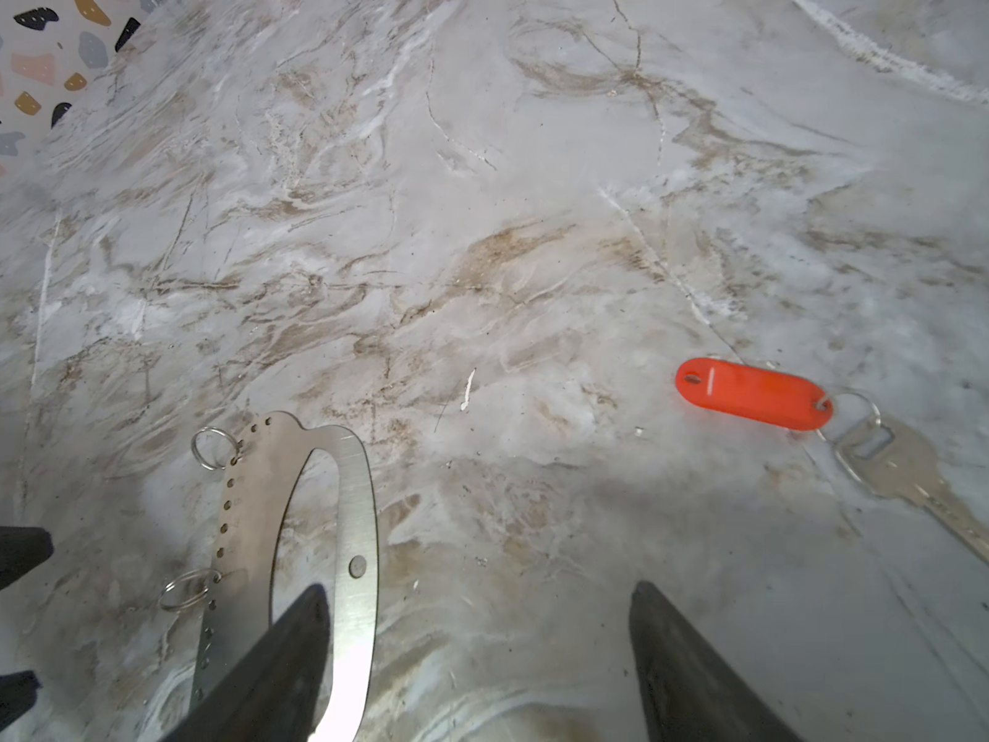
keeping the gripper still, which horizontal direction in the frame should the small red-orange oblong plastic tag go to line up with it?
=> left
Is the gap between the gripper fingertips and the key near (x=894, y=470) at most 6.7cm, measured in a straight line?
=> no
